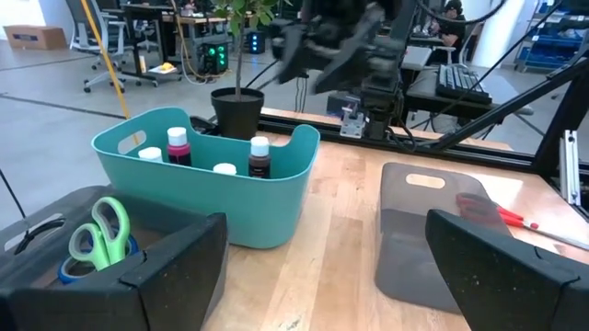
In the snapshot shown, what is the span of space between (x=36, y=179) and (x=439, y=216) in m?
2.516

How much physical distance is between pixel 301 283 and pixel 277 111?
2.013 feet

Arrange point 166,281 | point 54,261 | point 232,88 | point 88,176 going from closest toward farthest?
point 166,281, point 54,261, point 232,88, point 88,176

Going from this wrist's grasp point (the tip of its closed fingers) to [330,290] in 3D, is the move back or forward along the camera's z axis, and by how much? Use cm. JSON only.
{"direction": "forward", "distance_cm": 23.0}

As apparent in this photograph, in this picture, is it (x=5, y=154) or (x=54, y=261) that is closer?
(x=54, y=261)

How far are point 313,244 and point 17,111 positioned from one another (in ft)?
12.251

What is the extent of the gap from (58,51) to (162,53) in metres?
2.163

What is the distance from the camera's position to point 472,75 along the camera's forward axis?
3.514ft

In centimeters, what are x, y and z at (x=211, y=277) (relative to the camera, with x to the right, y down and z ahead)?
(-2.7, 3.4, 9.2)

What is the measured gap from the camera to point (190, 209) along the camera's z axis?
0.359m

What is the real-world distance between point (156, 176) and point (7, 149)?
2785 mm

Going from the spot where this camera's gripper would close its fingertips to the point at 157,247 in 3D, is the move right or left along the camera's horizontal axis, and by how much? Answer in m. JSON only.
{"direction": "left", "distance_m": 0.046}

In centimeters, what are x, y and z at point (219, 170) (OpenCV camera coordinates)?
(-9.3, 0.2, 35.7)

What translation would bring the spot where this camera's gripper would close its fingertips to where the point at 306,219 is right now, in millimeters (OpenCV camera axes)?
(5, 58, 341)

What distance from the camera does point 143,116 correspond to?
1.489 feet

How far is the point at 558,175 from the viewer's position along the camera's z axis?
24.38 inches

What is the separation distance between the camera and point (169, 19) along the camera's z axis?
12.744 feet

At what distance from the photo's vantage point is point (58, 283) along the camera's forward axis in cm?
31.5

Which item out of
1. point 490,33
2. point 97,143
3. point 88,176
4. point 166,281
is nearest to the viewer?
point 166,281

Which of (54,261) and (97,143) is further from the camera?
(97,143)

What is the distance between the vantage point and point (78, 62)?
4584 millimetres

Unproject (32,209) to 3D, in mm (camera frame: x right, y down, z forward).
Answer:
(-1484, 229, 1655)

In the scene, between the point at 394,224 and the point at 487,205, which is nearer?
the point at 487,205

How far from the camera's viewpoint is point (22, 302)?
0.037m

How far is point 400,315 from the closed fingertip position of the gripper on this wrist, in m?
0.270

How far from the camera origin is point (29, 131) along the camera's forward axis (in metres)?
2.511

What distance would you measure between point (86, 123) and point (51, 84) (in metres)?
1.574
